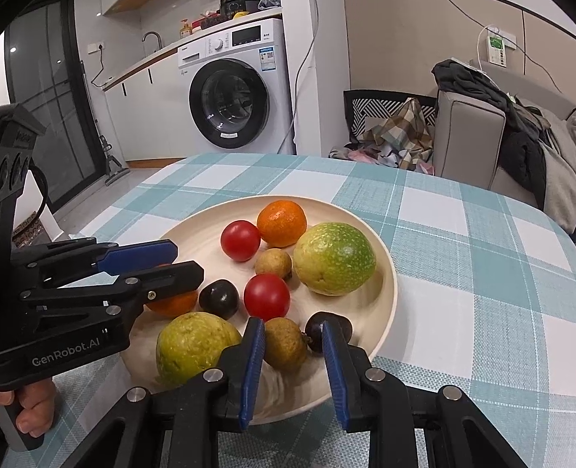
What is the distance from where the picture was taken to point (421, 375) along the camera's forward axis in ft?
0.388

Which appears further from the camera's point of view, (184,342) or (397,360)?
(397,360)

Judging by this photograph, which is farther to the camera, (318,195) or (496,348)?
(318,195)

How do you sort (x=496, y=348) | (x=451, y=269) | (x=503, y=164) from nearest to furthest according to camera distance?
(x=496, y=348) < (x=451, y=269) < (x=503, y=164)

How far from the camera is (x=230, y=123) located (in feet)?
4.007

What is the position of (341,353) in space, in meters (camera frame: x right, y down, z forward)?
(0.020, 0.044, 0.088)

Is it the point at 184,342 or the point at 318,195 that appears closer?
the point at 184,342

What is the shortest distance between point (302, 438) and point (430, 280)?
0.144 meters

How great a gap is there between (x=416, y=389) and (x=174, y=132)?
1822 mm

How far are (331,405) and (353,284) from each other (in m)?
0.071

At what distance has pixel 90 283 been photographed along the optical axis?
0.213 metres

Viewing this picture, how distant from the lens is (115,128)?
1.792 metres

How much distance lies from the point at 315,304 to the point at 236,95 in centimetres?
147.0

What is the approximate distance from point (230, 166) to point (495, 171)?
77.8 centimetres

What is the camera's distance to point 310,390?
4.56 inches

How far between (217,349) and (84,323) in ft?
0.195

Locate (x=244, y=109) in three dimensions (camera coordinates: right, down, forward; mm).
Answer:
(-252, -739, 1378)

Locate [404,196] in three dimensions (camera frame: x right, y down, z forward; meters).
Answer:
(0.132, -0.045, 0.272)

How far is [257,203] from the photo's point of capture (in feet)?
0.799

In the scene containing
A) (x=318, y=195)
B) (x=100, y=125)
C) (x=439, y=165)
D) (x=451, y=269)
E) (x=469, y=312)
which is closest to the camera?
(x=469, y=312)

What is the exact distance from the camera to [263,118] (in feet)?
3.489

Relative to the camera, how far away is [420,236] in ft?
0.706

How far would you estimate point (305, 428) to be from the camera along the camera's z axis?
0.106 m
